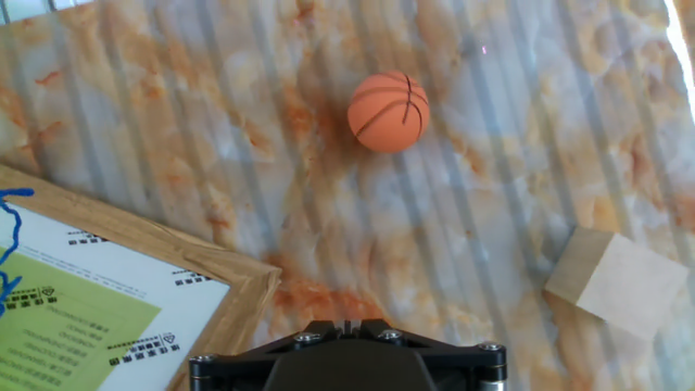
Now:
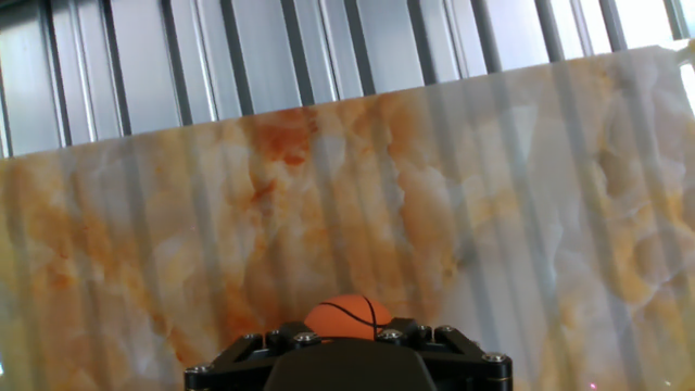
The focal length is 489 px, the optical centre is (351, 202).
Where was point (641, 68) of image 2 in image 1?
out of view
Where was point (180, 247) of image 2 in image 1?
[245, 59]
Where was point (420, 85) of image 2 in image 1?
out of view
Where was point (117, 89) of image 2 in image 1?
out of view
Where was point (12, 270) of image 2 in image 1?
[113, 87]
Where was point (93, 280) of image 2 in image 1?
[179, 89]
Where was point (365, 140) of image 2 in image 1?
out of view
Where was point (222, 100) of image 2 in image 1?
out of view
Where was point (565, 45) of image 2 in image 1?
out of view
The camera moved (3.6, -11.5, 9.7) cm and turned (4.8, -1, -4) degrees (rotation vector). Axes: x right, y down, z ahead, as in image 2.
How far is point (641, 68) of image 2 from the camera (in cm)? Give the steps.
Same point in image 1: out of view, so can't triangulate
Depth by eye ~ 30.7 cm
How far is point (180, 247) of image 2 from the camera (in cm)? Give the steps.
Same point in image 1: (245, 59)
Lens distortion: small
Corrected for the turn = (245, 59) rotated by (-4.8, 1, 4) degrees = (265, 96)
Parallax in y = 96 - 247 = -151 px
Pixels from centre = 96 - 202 = -106 px
Depth = (focal length * move down - pixels from centre * move ahead) / parallax = (489 * (-11.5) - (-106) * 9.7) / (-151) = (-5623.5 - (-1028.2)) / (-151) = -4595.3 / (-151) = 30.4 cm
